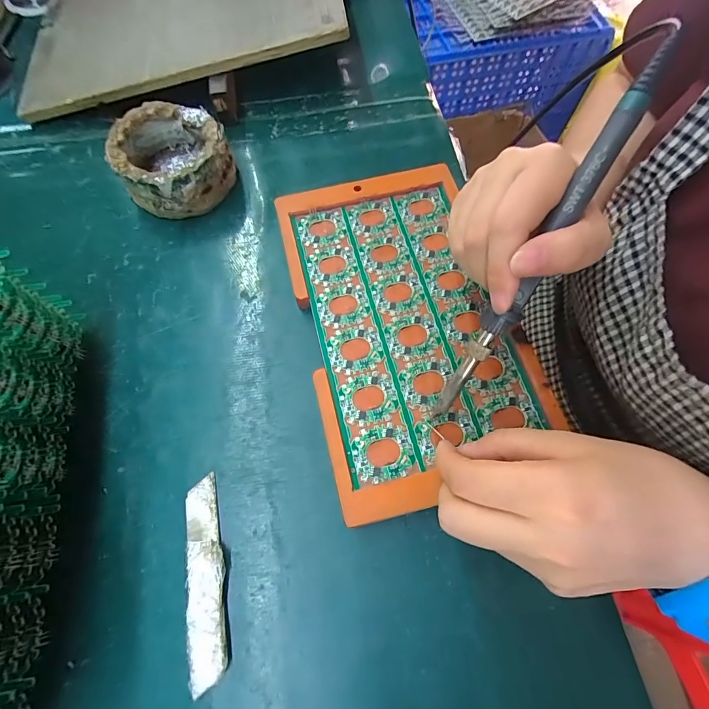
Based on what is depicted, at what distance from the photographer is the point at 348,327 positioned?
0.828ft

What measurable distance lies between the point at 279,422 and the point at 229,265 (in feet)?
0.421

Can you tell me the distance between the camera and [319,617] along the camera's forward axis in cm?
20.1

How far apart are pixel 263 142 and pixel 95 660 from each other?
372mm

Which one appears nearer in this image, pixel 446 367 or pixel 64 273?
pixel 446 367

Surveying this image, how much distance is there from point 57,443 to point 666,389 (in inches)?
12.82

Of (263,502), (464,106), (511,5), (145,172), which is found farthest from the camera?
(464,106)

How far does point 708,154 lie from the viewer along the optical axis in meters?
0.177

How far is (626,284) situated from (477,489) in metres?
0.140

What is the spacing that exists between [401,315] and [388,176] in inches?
4.74

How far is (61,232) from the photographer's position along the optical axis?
0.295 metres

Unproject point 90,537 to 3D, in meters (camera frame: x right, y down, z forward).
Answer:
(-0.151, 0.105, 0.214)

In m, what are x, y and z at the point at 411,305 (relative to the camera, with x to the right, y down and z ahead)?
(0.039, -0.033, 0.257)

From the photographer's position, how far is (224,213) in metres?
0.303

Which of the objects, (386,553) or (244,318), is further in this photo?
(244,318)

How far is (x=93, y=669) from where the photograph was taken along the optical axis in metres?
0.192

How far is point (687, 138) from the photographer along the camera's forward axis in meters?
0.184

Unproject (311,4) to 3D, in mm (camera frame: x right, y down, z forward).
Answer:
(-36, -296, 316)

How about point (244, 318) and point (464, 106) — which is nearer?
point (244, 318)

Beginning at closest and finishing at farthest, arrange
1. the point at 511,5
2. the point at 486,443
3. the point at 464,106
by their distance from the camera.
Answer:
1. the point at 486,443
2. the point at 511,5
3. the point at 464,106

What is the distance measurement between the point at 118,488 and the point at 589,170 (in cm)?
30.4

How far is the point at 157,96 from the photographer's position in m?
0.328

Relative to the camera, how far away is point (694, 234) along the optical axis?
0.182 m
